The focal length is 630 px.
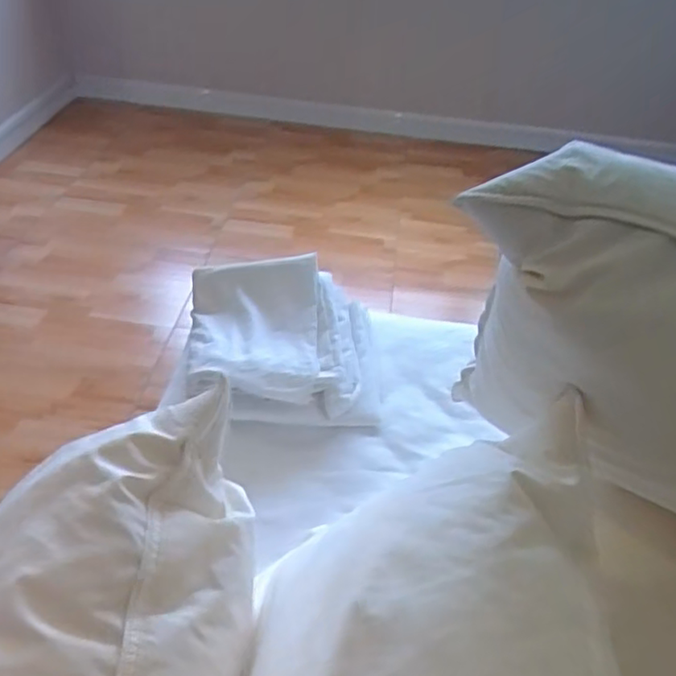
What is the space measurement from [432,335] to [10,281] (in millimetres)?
1317

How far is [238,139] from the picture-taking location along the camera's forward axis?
2.624 meters

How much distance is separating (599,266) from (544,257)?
0.118 ft

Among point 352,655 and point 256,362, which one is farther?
point 256,362

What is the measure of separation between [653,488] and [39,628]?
0.426 metres

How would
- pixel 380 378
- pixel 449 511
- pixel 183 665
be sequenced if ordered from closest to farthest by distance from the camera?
1. pixel 183 665
2. pixel 449 511
3. pixel 380 378

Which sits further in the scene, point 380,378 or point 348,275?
point 348,275

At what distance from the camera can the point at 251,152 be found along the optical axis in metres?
2.581

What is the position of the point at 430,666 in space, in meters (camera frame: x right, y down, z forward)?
(0.049, 0.172, 0.331)

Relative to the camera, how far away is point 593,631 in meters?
0.366

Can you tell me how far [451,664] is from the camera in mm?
330

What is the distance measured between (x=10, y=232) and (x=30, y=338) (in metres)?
0.457

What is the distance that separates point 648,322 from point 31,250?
6.113ft

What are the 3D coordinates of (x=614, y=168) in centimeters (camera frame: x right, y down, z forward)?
(19.3, -11.8, 44.3)

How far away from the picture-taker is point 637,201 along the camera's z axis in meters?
0.432

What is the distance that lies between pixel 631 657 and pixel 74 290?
5.358ft

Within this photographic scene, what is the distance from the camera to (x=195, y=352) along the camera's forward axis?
34.01 inches

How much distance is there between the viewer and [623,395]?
0.445 m

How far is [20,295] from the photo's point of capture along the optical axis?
5.744 ft

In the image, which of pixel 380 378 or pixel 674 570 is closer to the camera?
pixel 674 570

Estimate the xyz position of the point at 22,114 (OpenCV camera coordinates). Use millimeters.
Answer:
(-1267, -898, 2547)

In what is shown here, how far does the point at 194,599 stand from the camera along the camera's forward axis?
0.365 metres

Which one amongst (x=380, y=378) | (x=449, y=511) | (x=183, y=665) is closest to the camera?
(x=183, y=665)
